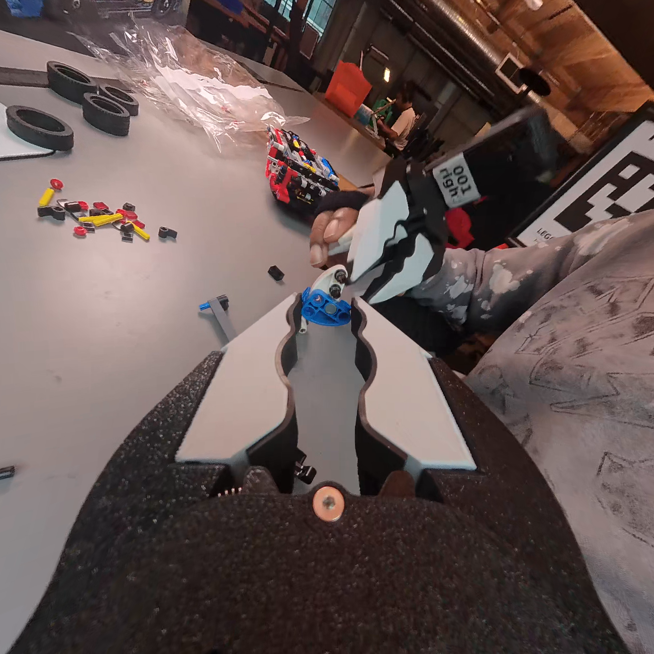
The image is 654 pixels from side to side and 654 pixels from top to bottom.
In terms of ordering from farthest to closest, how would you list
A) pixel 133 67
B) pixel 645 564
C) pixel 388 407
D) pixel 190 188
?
pixel 133 67 → pixel 190 188 → pixel 645 564 → pixel 388 407

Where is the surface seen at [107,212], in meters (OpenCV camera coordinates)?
(-0.195, -0.102, 0.244)

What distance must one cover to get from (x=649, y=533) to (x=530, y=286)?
0.274 metres

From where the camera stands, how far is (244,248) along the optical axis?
322 mm

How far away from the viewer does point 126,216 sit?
25.2 cm

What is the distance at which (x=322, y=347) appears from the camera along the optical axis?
0.283 m

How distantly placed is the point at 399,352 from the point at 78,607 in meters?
0.090

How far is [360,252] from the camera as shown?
163 millimetres

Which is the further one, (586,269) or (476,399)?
(586,269)

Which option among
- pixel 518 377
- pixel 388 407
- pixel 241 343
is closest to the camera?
pixel 388 407

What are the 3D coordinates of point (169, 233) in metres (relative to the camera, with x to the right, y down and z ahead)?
(-0.151, -0.090, 0.263)

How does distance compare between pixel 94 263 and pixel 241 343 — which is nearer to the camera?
pixel 241 343

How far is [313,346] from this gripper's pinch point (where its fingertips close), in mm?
130

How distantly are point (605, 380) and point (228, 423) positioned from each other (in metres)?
0.277

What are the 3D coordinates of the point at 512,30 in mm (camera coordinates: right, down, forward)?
(3023, -4838, 4472)

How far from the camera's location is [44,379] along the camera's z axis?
148mm

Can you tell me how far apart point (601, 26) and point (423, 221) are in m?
4.352

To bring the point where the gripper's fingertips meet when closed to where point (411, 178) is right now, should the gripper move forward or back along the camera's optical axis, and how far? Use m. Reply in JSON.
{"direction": "forward", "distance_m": 0.063}

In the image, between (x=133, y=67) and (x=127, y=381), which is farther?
(x=133, y=67)

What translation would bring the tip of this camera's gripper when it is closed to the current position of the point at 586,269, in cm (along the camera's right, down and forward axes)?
(27.2, -4.6, 13.5)

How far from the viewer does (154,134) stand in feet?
1.249

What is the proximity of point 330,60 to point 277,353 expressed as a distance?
645.4 cm

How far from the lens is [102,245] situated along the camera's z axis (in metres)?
0.222

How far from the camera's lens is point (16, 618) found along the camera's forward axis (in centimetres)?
10.0

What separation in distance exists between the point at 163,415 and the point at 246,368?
26 millimetres

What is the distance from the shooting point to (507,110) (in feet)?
15.256

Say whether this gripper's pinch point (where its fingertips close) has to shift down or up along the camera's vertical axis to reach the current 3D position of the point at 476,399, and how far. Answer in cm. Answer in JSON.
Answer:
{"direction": "down", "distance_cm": 3.5}
